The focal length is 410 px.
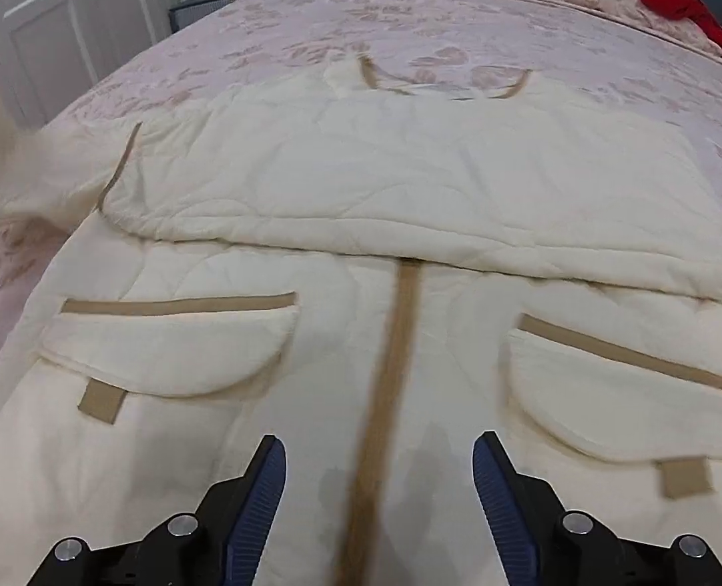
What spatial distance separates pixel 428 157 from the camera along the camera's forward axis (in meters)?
0.285

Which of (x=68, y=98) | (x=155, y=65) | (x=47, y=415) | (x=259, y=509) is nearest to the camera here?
(x=259, y=509)

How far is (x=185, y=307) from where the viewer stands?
0.206 m

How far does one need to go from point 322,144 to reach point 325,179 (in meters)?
0.047

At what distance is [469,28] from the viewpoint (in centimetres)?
59.2

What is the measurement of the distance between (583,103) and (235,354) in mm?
372

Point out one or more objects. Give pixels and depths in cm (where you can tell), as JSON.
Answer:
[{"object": "red soft toy", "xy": [684, 1]}, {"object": "large cream quilted jacket", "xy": [377, 214], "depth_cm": 24.5}]

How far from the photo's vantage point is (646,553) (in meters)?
0.057

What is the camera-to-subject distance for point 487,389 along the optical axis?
0.164m

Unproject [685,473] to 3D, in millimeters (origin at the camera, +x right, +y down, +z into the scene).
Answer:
(134, 70, 119)

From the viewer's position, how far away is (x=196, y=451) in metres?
0.150

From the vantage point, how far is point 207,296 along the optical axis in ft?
0.692

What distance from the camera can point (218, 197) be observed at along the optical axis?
26.4cm

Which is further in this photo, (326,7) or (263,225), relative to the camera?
(326,7)

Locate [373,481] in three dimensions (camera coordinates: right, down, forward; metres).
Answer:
(0.004, 0.069, 0.141)

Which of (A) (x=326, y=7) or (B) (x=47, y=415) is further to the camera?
(A) (x=326, y=7)

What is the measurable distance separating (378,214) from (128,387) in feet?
0.548

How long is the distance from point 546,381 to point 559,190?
0.488 ft
